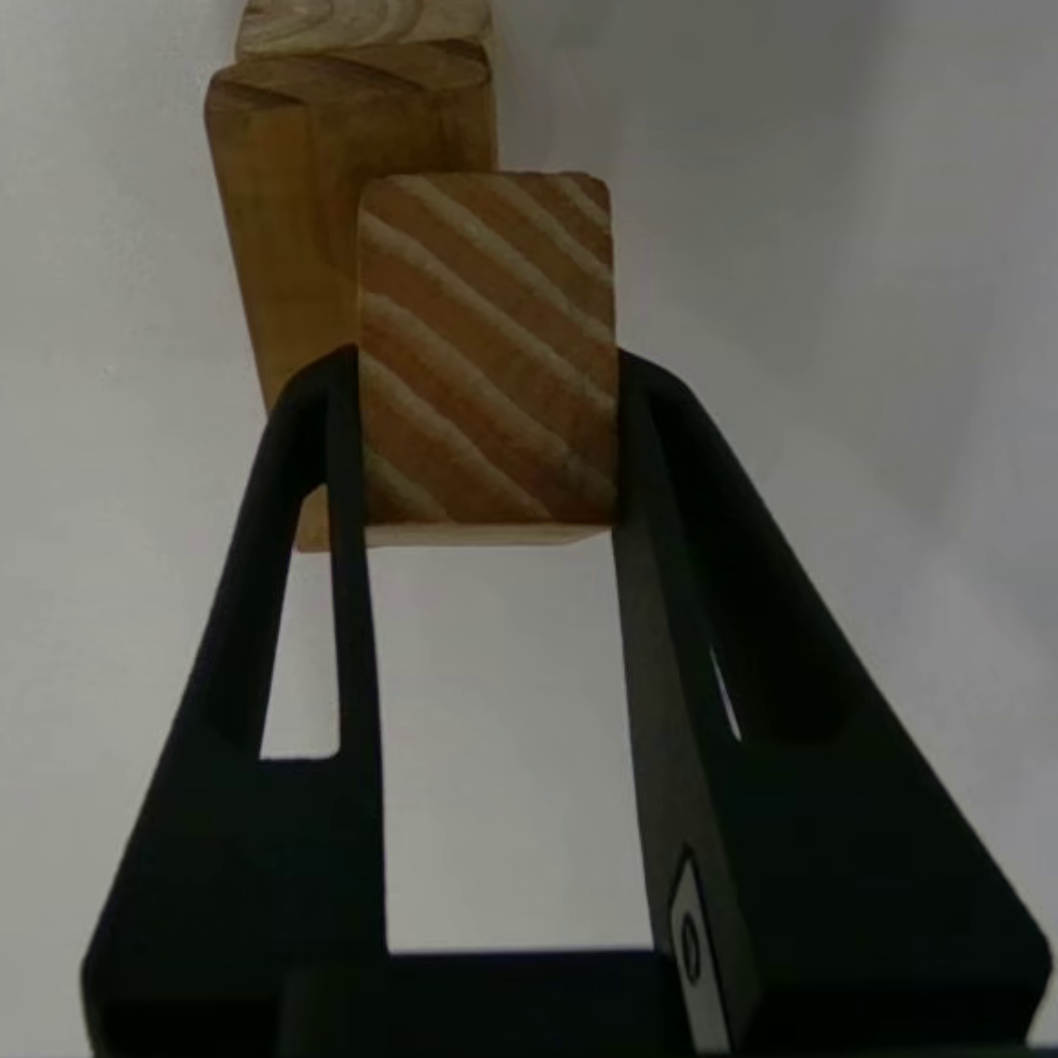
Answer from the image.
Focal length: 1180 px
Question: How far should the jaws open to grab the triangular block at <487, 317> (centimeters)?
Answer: ~2.4 cm

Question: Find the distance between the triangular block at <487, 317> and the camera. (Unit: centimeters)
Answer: ~10.9 cm

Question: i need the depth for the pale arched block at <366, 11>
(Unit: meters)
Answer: ~0.133 m

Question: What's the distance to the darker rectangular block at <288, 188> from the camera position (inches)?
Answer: ~4.5 in

